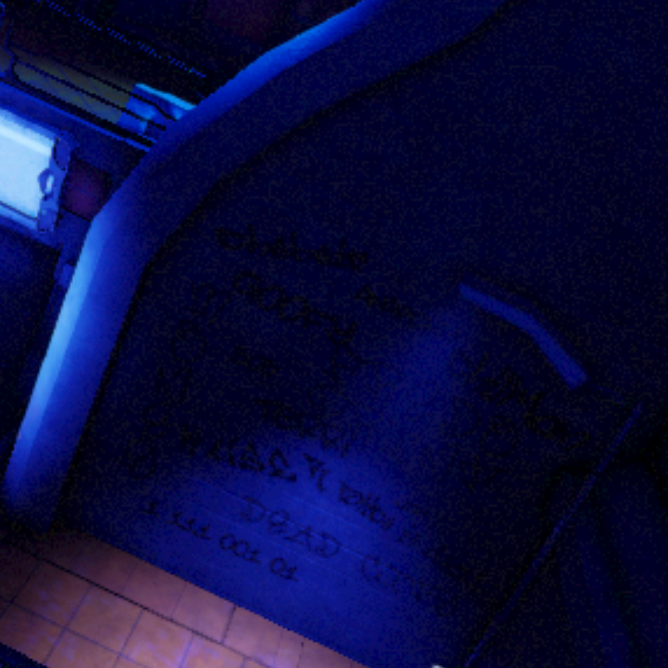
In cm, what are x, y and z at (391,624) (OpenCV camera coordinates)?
(75, 362, 1048)

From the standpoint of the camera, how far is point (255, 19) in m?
15.0

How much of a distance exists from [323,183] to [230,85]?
146 centimetres

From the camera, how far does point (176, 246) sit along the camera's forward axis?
8.64 m

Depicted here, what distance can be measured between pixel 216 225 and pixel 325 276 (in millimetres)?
1382

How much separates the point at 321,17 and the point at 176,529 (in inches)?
389

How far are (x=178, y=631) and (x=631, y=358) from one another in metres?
6.40

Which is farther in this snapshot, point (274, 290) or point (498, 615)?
point (274, 290)

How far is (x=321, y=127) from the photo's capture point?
25.5ft

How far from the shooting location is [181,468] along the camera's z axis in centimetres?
996

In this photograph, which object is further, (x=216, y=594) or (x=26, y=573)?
(x=216, y=594)

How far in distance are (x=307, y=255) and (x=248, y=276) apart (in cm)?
75

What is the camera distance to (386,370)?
8909 millimetres

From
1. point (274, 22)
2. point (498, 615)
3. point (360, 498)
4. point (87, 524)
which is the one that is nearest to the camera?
point (498, 615)

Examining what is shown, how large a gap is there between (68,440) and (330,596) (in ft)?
12.8

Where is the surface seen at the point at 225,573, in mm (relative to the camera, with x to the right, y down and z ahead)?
(-1414, 3015, 10560)

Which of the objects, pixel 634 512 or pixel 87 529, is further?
pixel 87 529

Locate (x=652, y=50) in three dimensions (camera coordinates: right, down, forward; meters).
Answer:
(3.15, -2.80, 6.94)

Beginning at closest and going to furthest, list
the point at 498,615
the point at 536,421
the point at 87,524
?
1. the point at 498,615
2. the point at 536,421
3. the point at 87,524

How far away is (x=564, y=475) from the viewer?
892cm

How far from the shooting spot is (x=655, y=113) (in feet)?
23.6

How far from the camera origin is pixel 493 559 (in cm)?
980

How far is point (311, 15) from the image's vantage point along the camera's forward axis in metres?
14.3
